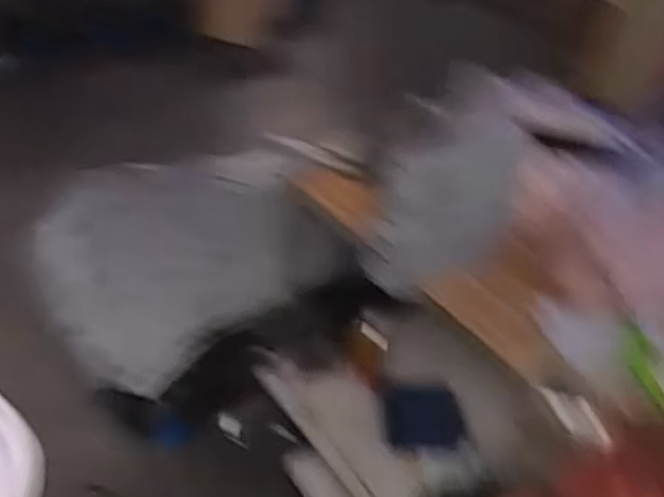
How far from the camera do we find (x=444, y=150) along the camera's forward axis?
4.134ft

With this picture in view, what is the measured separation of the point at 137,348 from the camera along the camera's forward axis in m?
1.392

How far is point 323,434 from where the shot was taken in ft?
4.671

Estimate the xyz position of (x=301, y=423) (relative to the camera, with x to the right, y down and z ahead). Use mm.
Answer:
(-64, 367, 1469)

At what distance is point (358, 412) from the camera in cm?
137.7

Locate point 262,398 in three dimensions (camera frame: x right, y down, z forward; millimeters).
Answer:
(-154, 335, 1564)

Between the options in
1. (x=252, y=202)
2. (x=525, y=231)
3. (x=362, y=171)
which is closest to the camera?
(x=525, y=231)

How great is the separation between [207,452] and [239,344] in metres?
0.273

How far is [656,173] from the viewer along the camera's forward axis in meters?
1.275

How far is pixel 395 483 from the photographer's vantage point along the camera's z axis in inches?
50.66

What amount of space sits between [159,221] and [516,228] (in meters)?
0.739

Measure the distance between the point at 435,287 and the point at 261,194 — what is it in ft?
1.871

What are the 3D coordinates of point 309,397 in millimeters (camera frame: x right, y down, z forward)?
(-47, 308, 1450)

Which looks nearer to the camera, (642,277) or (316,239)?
(642,277)

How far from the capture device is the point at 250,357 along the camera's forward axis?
5.018ft

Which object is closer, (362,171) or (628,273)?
(628,273)

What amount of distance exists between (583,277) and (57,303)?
102.3cm

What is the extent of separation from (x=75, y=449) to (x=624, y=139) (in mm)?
1241

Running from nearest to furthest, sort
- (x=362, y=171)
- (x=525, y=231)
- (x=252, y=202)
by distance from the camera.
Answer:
1. (x=525, y=231)
2. (x=362, y=171)
3. (x=252, y=202)

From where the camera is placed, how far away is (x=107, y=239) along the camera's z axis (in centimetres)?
149.3

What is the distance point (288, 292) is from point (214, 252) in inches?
7.00

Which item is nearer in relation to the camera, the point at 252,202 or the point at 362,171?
the point at 362,171

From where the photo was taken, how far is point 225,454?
1.586 meters
